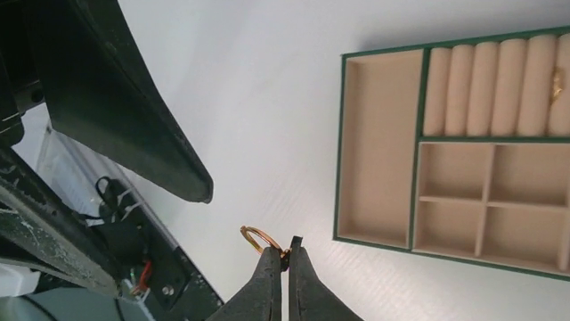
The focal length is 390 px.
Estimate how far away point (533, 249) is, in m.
0.26
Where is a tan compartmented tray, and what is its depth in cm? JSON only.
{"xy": [534, 197], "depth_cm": 25.8}
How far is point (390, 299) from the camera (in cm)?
33.2
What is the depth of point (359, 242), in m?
0.32
